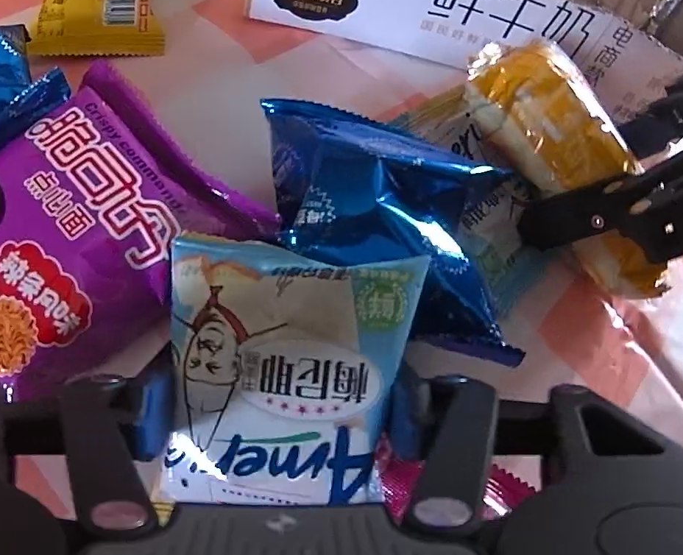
Along the viewing direction, how far away is pixel x=251, y=17 (cm)? No need to be exact. Use a full sentence.
The camera sees pixel x=251, y=17 at a depth of 25 cm.
Can you tell how far pixel x=414, y=163 is from the camera (cm)? No need to be exact. Use a full sentence.
In this image, the depth of pixel x=414, y=163 is roughly 15 cm.
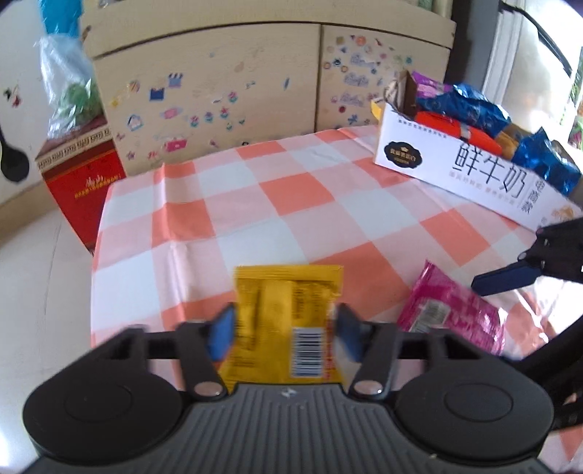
Along the viewing direction, how far away is pixel x=136, y=152 (cm)? No need to be exact. Use a full sentence.
The camera sees pixel x=136, y=152 at a depth of 28 cm.
Can you tell how far pixel x=199, y=204 is from the camera (cm)? No need to be exact. Use a full sentence.
In this image, the depth of pixel x=199, y=204 is roughly 24 cm.
